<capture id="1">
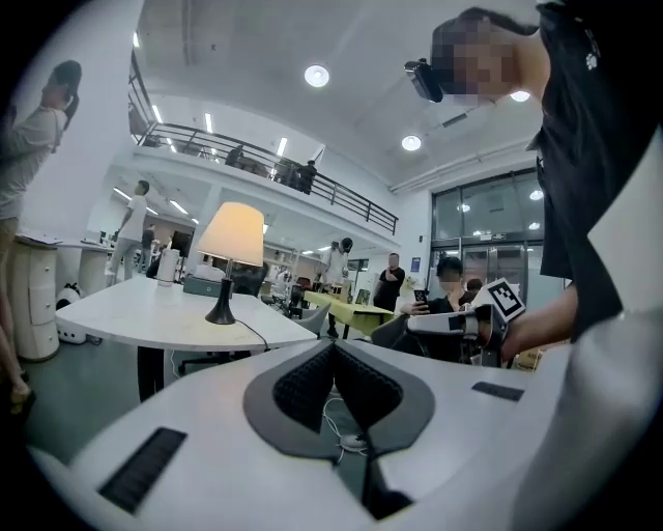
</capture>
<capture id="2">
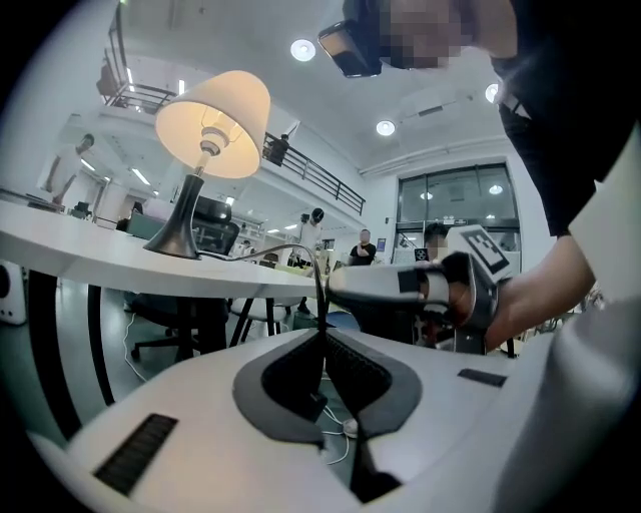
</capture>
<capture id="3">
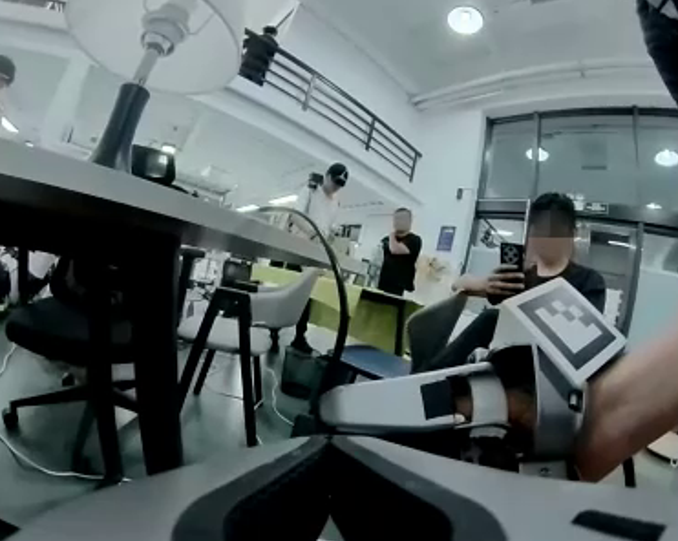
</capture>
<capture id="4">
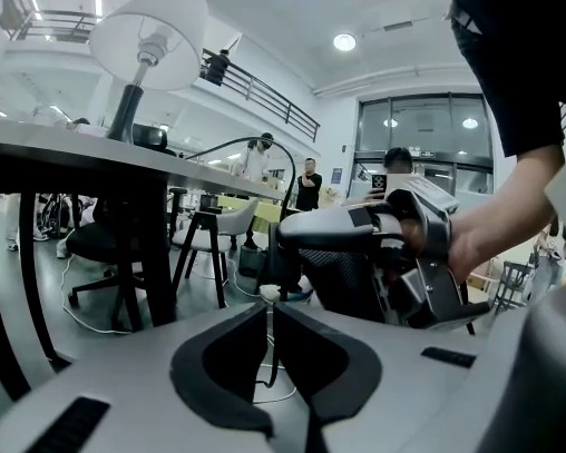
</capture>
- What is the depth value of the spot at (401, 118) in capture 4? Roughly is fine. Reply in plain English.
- Maybe 3.5 m.
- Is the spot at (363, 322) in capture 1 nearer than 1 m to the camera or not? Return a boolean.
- false
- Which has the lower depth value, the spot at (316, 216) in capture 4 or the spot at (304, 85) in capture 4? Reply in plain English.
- Should be the spot at (316, 216) in capture 4.
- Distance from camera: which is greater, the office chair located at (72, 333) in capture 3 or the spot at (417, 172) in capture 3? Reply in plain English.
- That's the spot at (417, 172) in capture 3.
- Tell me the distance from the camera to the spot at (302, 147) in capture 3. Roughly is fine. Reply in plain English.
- Roughly 3.5 m from the viewpoint.
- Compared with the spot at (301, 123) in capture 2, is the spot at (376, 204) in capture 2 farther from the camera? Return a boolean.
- true
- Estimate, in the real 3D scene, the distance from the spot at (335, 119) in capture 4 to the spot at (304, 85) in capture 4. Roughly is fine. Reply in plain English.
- Approximately 1.5 m.
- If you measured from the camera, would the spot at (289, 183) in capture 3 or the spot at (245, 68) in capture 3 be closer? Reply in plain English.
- The spot at (245, 68) in capture 3 sits closer.
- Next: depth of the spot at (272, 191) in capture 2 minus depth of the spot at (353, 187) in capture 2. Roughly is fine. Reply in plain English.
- Roughly -1.6 m.
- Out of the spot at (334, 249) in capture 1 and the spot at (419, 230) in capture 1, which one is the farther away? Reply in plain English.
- The more distant is the spot at (419, 230) in capture 1.
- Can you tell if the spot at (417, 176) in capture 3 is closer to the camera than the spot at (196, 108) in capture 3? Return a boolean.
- false
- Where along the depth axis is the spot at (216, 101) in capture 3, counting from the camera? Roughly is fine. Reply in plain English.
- Around 2.7 m.
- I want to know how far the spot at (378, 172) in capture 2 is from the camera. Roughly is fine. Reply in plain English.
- I'd estimate 4.8 m.
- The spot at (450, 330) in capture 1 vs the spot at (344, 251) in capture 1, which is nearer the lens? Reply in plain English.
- The closer one is the spot at (450, 330) in capture 1.
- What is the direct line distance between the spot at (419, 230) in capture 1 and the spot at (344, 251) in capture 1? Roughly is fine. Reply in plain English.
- About 3.3 m.
